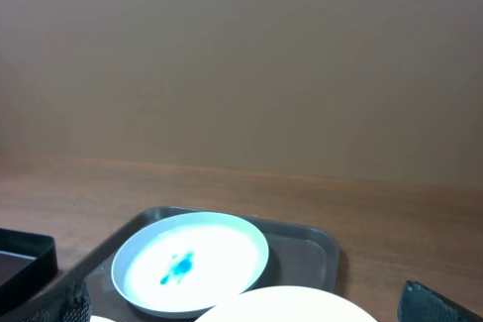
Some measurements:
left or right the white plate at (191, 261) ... left
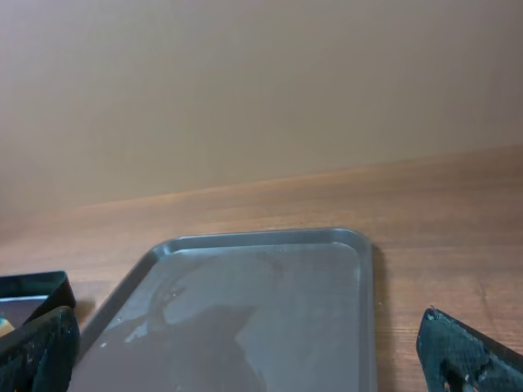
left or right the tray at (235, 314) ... left
